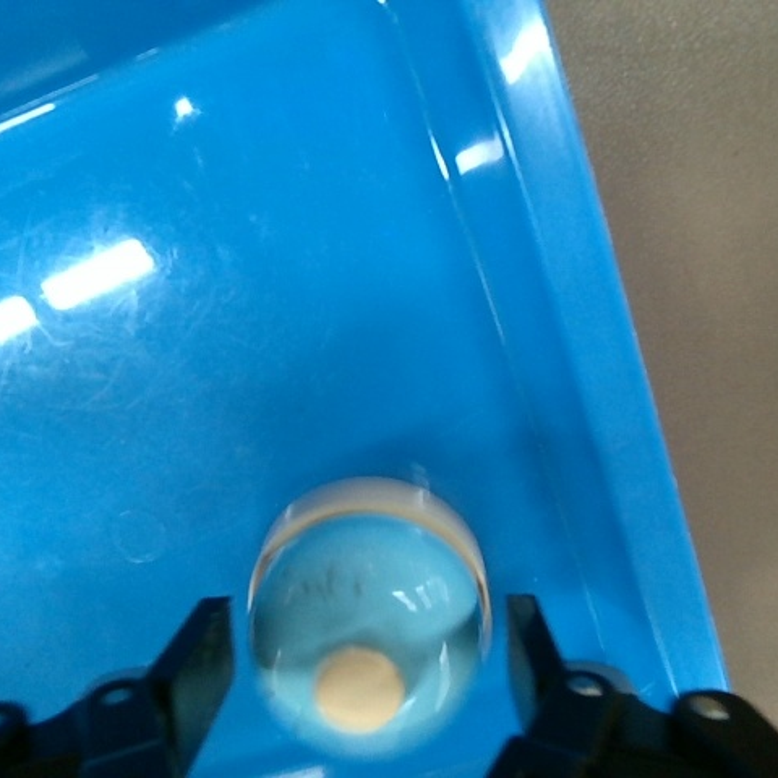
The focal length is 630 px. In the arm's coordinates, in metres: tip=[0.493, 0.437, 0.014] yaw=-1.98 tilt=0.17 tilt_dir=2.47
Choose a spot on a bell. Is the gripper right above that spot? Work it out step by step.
Bell: pixel (368, 607)
Where the gripper would land: (367, 619)
Offset right in the picture ≈ 0.003 m
Offset up in the picture ≈ 0.019 m
Picture right, in the arm's axes = (cos(yaw), sin(yaw)) = (cos(-1.98), sin(-1.98)) = (-0.398, -0.917)
Picture up, in the arm's axes = (-sin(yaw), cos(yaw)) = (0.917, -0.398)
Move = offset right * picture right + offset up * picture up = 0.003 * (-0.398, -0.917) + 0.019 * (0.917, -0.398) = (0.016, -0.010) m
Goal = tip + move = (0.493, 0.437) + (0.016, -0.010) = (0.509, 0.427) m
Distance to move = sqrt(0.016^2 + (-0.010)^2) = 0.019 m
Lined up (within 0.02 m)? 0.019 < 0.02, so yes
